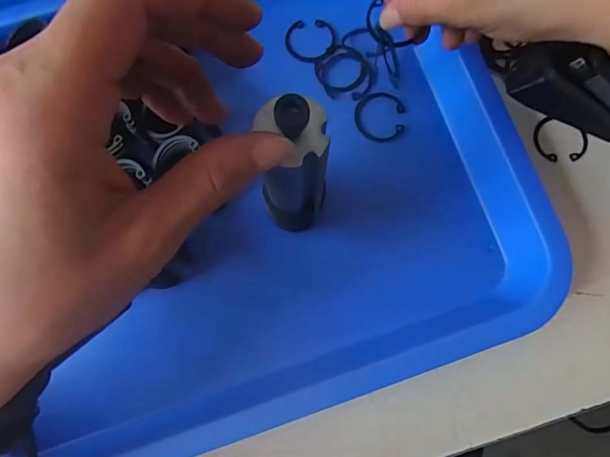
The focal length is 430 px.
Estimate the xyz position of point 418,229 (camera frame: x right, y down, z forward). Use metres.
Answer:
(0.077, 0.001, 0.290)

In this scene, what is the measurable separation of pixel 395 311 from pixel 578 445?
1.000 meters

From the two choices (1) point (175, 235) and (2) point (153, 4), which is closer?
(2) point (153, 4)

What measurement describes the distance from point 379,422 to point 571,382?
12.1 centimetres

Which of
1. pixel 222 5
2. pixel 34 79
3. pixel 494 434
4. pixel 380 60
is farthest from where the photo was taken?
pixel 380 60

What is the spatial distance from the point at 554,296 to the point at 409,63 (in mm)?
175

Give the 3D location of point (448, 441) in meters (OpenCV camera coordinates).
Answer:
(0.088, 0.131, 0.264)

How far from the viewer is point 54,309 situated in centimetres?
11.7

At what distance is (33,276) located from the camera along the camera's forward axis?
4.41 inches

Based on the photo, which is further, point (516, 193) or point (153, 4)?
point (516, 193)

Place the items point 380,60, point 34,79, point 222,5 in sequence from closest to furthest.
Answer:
point 34,79 < point 222,5 < point 380,60

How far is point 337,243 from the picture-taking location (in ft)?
0.962

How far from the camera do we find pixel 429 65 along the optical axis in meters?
0.290

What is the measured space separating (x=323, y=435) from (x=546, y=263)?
167 millimetres

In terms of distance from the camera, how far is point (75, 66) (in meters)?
0.103

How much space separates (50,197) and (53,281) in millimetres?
23

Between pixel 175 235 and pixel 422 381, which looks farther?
pixel 422 381

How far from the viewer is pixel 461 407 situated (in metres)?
0.268

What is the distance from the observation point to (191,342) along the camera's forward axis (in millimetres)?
278

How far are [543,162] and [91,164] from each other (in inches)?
11.47

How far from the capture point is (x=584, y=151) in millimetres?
295

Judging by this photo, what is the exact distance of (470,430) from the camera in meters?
0.264

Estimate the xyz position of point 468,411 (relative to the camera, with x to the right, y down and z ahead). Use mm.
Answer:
(101, 114, 267)
